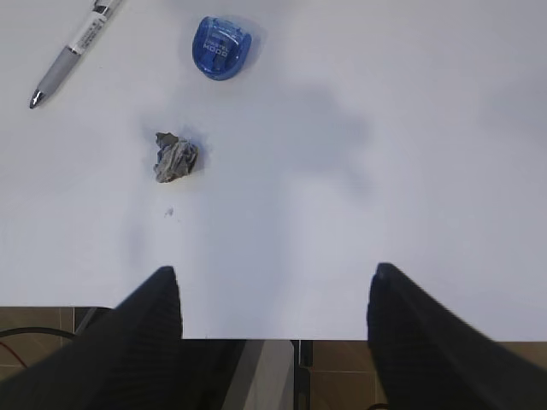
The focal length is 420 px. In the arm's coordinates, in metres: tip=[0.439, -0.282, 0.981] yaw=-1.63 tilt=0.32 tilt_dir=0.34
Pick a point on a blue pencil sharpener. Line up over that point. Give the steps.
Blue pencil sharpener: at (220, 46)
Where the gripper would land: (298, 189)
Gap right in the picture ≈ -0.054 m
Gap up in the picture ≈ 0.100 m
Picture right, in the arm's axes = (cos(yaw), sin(yaw)) = (cos(-1.63), sin(-1.63)) = (-0.059, -0.998)
Picture up, in the arm's axes = (-sin(yaw), cos(yaw)) = (0.998, -0.059)
Move = gap right * picture right + gap up * picture up = -0.054 * (-0.059, -0.998) + 0.100 * (0.998, -0.059) = (0.103, 0.048) m
Goal = tip + move = (0.439, -0.282) + (0.103, 0.048) = (0.542, -0.234) m
Distance to move = sqrt(0.103^2 + 0.048^2) = 0.114 m
Lined up already (within 0.02 m)? 0.114 >= 0.02, so no
